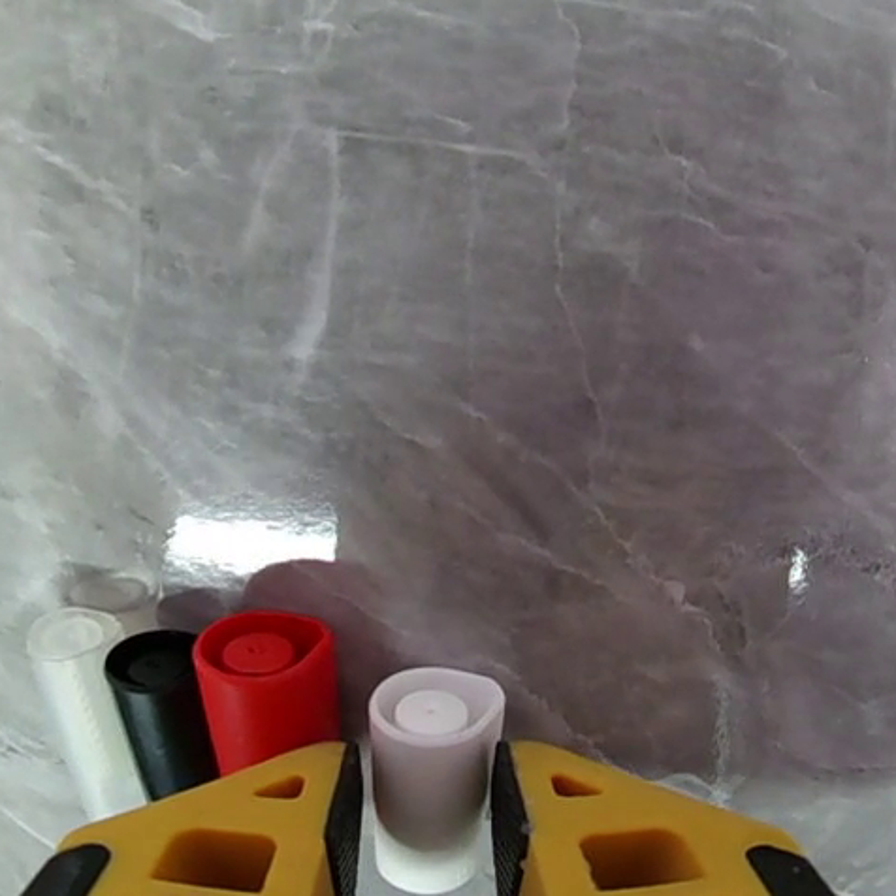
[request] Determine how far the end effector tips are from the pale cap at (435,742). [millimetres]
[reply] 8 mm
